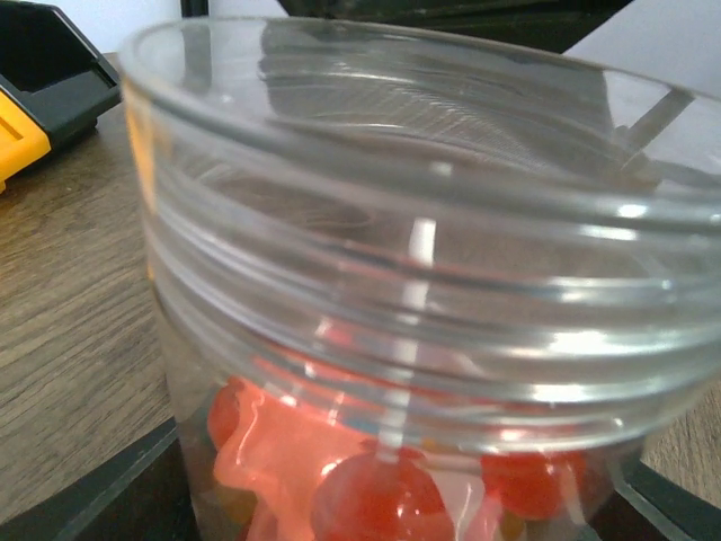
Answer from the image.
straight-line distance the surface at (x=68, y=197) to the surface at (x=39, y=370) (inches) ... 5.3
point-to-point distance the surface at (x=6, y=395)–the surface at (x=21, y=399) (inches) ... 0.2
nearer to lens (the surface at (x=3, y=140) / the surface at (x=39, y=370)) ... surface at (x=39, y=370)
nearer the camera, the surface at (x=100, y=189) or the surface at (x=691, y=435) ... surface at (x=691, y=435)
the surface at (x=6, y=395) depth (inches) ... 5.7
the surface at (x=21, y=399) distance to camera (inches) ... 5.6
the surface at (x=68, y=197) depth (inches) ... 9.8
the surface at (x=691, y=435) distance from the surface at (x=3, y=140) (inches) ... 13.0
